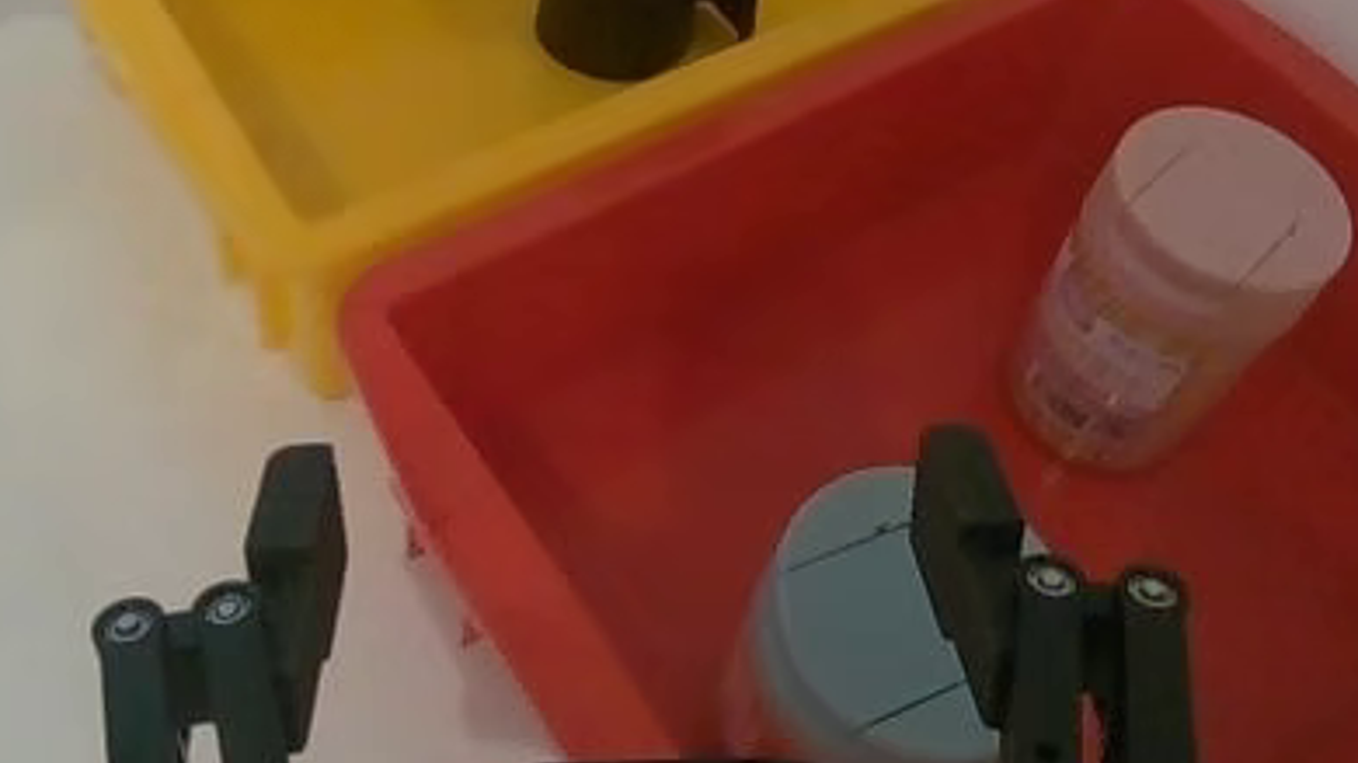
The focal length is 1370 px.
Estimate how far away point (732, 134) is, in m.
0.300
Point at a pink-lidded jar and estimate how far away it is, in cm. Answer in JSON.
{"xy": [1213, 231], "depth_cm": 27.5}
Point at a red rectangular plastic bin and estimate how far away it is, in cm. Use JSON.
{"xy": [618, 374], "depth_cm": 32.9}
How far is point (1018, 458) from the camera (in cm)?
32.9
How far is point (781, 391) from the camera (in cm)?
33.3
